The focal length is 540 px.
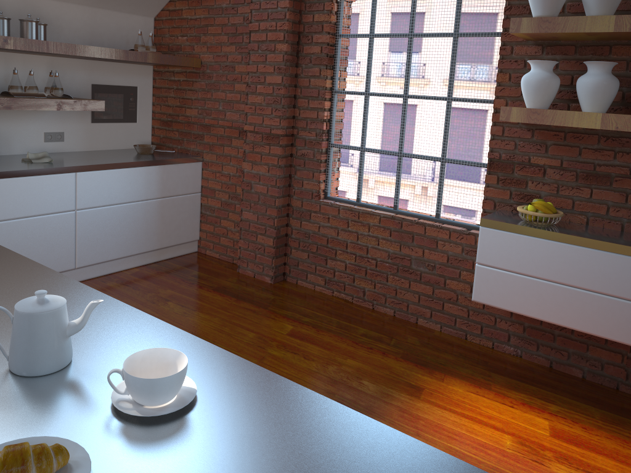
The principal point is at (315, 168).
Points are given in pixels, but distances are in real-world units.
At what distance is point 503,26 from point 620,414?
214 cm

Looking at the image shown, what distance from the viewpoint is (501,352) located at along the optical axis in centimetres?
329

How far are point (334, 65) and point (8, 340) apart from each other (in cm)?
310

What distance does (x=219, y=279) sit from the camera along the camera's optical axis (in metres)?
4.22

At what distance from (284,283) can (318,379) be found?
1.42 metres

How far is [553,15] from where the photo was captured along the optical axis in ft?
8.90

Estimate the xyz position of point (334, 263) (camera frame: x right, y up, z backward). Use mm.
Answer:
(139, -705, -3998)

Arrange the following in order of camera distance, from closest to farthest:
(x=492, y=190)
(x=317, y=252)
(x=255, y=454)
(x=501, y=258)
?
(x=255, y=454)
(x=501, y=258)
(x=492, y=190)
(x=317, y=252)

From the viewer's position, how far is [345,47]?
387 centimetres

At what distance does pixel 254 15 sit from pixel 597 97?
2476 mm

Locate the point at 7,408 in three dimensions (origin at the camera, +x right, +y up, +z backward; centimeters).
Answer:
(-54, -42, -96)

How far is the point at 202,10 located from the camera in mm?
4627

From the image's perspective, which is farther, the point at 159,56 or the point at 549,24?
the point at 159,56

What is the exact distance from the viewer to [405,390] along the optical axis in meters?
2.79

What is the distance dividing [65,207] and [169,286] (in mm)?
926

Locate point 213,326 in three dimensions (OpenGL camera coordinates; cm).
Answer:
(-64, -99, -339)

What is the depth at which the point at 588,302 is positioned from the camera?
8.79 feet

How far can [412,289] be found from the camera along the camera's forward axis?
11.9 ft

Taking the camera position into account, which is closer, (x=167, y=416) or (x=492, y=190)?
(x=167, y=416)

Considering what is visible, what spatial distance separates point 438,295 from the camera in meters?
3.52

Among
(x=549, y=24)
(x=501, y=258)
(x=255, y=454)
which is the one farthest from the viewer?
(x=501, y=258)

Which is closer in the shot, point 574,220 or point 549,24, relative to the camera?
point 549,24

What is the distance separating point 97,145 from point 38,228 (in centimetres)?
122
